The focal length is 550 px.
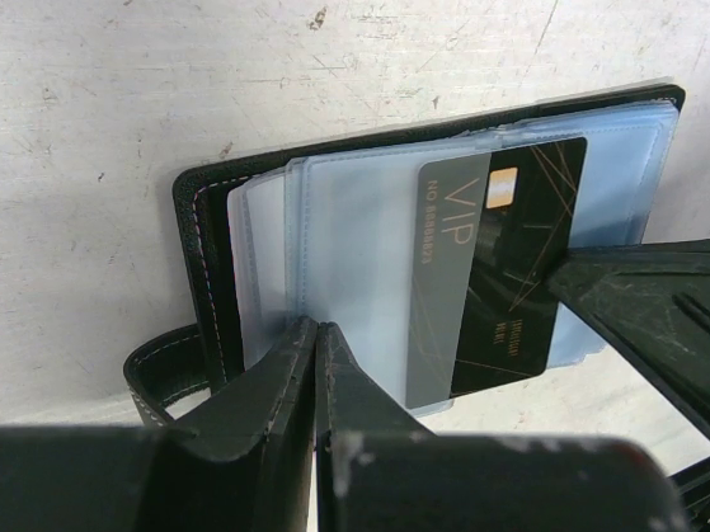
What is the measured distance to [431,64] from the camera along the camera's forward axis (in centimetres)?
13.3

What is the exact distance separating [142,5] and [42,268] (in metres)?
0.058

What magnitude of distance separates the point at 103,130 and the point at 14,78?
17mm

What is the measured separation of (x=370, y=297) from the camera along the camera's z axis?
153mm

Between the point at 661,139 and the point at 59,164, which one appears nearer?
the point at 59,164

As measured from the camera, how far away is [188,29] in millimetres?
105

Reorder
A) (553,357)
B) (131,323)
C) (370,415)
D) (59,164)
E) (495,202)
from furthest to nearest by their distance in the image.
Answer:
(553,357), (495,202), (131,323), (59,164), (370,415)

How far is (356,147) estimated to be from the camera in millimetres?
135

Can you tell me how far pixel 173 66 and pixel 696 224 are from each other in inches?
8.47

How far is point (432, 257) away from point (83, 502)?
0.132m

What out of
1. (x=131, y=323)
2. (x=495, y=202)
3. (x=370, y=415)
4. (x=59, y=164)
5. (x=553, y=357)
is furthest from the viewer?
(x=553, y=357)

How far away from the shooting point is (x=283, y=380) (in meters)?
0.097

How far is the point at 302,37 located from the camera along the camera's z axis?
0.379 ft

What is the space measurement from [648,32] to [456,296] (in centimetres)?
9.4

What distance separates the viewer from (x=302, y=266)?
0.138 m

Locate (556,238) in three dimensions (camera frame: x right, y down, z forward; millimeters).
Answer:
(63, -9, 173)

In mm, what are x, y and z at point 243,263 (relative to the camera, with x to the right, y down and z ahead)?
(-27, -1, 130)

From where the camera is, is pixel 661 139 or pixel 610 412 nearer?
pixel 661 139

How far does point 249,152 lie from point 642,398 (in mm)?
261

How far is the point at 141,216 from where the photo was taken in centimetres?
11.9

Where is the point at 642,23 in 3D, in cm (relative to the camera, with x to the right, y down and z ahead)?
(8.2, -6.9, 15.8)

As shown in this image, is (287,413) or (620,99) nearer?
(287,413)

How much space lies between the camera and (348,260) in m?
0.144
